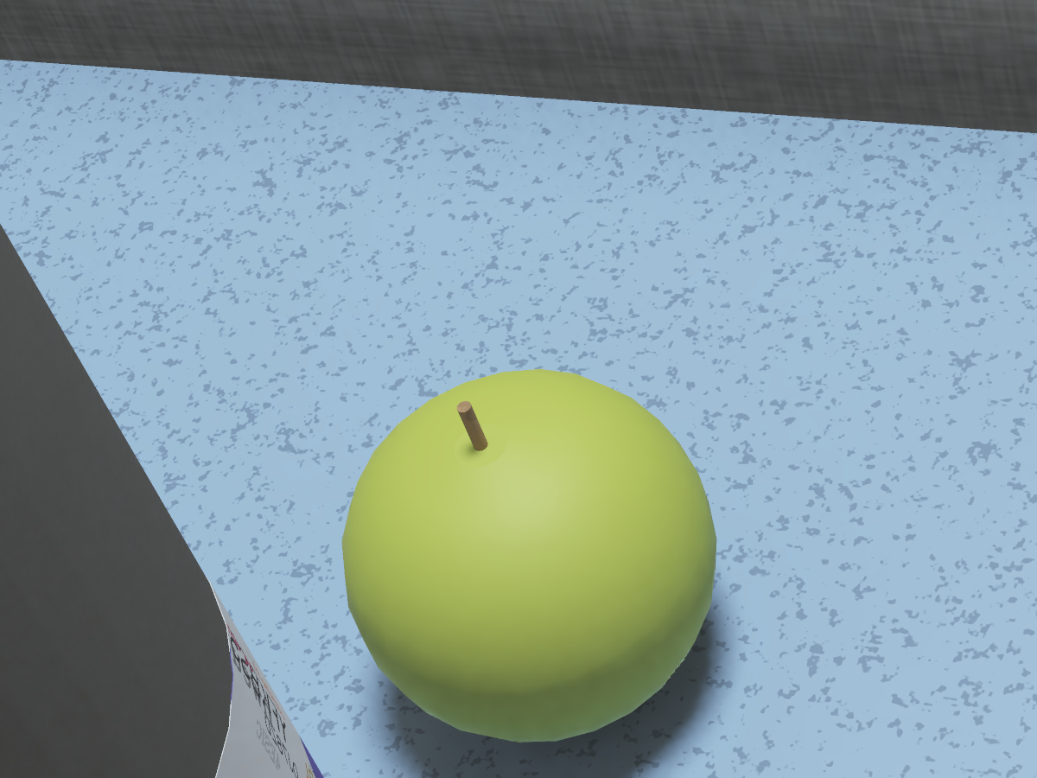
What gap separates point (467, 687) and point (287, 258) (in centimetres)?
16.6

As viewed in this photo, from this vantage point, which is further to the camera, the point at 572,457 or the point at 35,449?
the point at 572,457

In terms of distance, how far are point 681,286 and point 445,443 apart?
110 mm

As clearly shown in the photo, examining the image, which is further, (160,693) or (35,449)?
(160,693)

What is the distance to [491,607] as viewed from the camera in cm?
46.6

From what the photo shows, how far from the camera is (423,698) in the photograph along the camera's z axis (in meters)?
0.484

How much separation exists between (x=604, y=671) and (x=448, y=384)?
0.381ft

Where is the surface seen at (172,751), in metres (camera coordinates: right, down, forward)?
(-0.039, 0.040, 0.312)

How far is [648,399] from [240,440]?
87mm

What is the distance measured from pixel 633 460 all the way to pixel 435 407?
0.123ft

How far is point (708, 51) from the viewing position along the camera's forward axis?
64.7cm

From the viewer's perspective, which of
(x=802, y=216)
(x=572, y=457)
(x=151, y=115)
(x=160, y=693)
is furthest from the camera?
(x=151, y=115)

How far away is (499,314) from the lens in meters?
0.583

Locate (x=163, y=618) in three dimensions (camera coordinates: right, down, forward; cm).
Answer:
(-3.9, 2.5, 31.2)

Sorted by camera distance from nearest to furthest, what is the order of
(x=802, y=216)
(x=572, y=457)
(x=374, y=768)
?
1. (x=572, y=457)
2. (x=374, y=768)
3. (x=802, y=216)

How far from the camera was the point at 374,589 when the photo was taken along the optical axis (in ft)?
1.569

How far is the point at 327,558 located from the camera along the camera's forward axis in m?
0.551

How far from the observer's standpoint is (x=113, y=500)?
0.995 feet

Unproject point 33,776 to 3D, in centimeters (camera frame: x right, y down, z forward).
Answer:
(-5.1, 4.0, 29.2)

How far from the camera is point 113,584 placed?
30.0cm

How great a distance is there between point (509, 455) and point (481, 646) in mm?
32

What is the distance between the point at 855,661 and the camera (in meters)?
0.500
